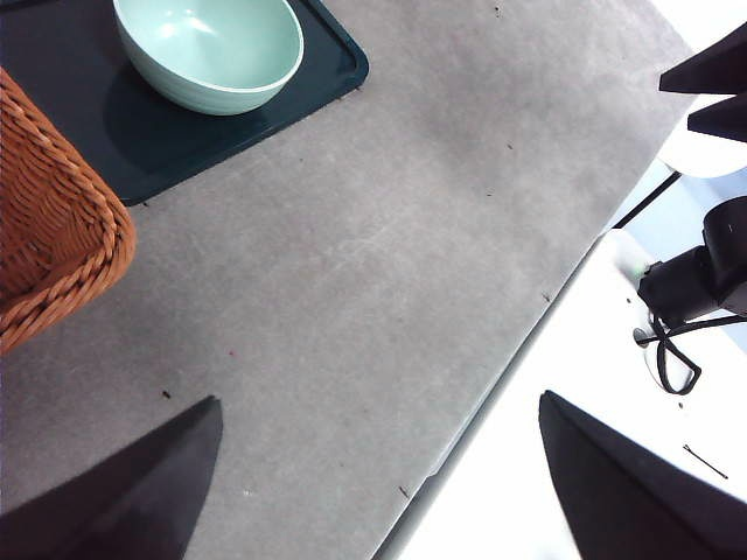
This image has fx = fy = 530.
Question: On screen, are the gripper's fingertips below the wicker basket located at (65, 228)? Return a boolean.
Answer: True.

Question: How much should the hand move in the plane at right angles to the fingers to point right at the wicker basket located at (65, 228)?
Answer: About 0.16 m left and 0.00 m up.

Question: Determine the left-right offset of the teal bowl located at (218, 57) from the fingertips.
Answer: For the teal bowl located at (218, 57): 0.13 m left.

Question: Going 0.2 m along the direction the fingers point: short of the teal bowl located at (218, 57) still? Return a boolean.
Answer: true

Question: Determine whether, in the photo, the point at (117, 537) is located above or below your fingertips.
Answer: In the photo, the point at (117, 537) is below the fingertips.

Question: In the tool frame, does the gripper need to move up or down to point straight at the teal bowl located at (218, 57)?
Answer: In the end effector's frame, the vertical direction toward the teal bowl located at (218, 57) is up.

